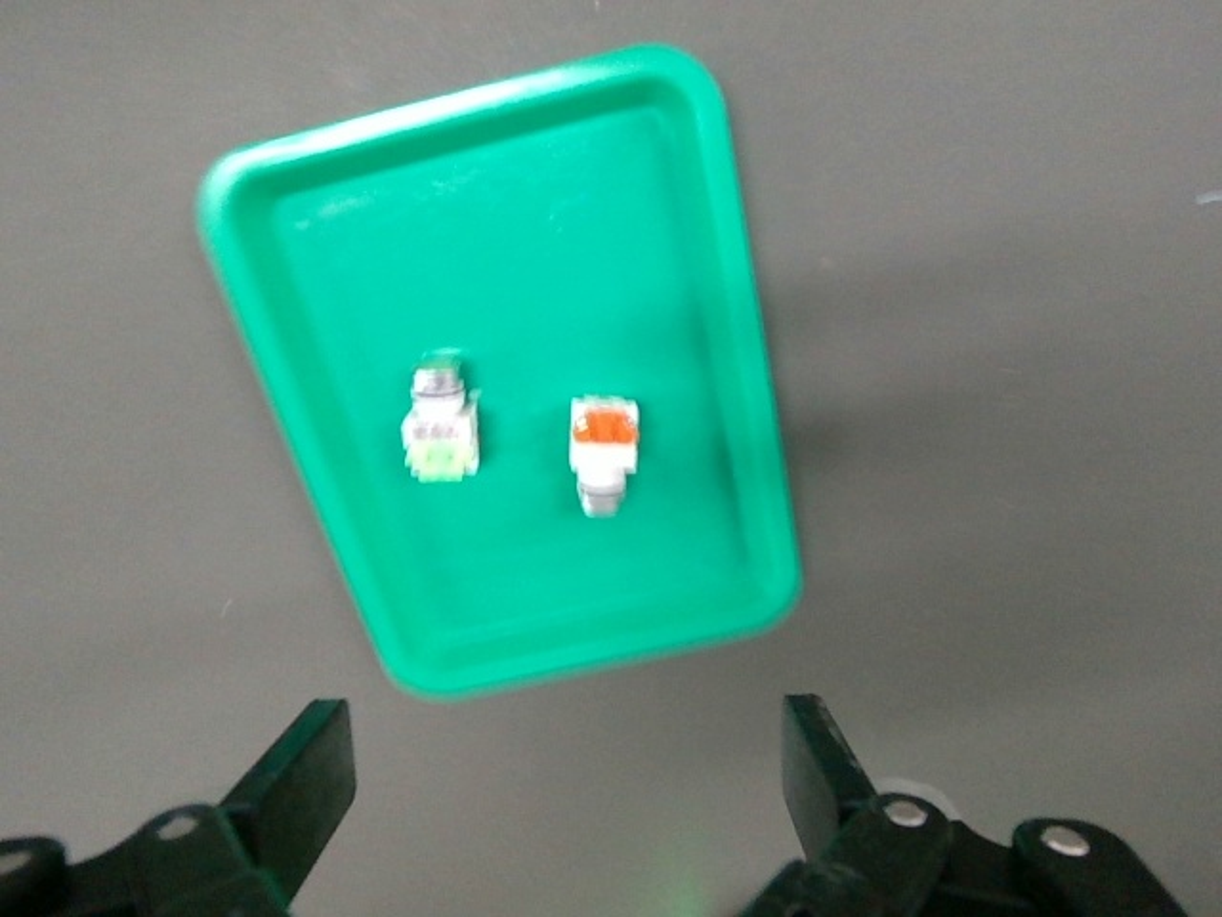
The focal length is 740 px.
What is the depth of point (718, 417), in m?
0.439
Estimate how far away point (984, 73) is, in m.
0.376
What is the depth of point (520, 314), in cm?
41.3
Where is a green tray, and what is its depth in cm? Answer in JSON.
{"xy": [715, 251], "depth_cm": 38.2}
